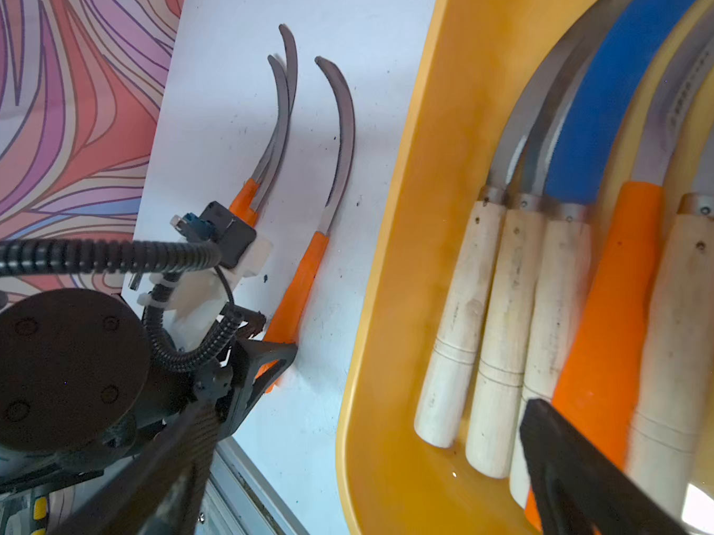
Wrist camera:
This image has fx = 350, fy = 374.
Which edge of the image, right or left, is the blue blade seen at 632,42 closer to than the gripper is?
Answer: Right.
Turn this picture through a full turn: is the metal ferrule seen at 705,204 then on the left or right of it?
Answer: Right.
